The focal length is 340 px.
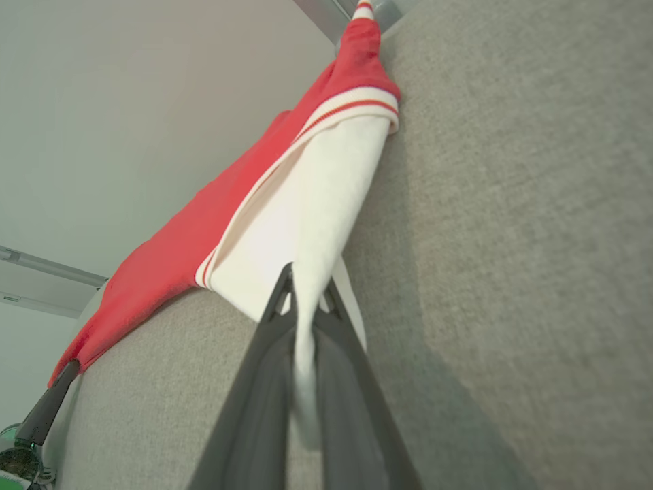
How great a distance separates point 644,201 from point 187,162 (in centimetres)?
61.7

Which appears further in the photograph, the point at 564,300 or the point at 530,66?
the point at 530,66

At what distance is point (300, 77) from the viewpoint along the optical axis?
0.490 meters

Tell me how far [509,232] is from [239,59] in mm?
476

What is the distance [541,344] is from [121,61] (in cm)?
56.3

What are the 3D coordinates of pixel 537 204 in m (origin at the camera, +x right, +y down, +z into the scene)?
(0.054, -0.010, 0.090)

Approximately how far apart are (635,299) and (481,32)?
0.109 metres

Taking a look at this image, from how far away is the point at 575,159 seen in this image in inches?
3.46

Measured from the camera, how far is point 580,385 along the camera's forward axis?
0.230 ft

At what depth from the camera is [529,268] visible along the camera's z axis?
0.280ft

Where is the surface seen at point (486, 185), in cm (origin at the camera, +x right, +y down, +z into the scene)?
(4.7, -1.7, 10.3)

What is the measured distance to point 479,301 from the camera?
0.091 m

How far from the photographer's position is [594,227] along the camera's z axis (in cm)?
7.9

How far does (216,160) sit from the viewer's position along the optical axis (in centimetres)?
58.9

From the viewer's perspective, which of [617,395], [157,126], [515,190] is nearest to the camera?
[617,395]

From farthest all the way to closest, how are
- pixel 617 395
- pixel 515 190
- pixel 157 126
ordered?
pixel 157 126
pixel 515 190
pixel 617 395

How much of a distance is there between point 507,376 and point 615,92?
0.248 feet

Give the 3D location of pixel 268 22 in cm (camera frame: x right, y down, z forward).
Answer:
(-7.5, -28.9, 42.4)

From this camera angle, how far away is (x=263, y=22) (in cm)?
42.2

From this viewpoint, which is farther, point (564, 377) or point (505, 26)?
point (505, 26)

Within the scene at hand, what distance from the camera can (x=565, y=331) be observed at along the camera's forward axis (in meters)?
0.075

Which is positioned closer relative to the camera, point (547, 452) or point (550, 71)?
point (547, 452)

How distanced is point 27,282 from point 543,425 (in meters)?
1.114
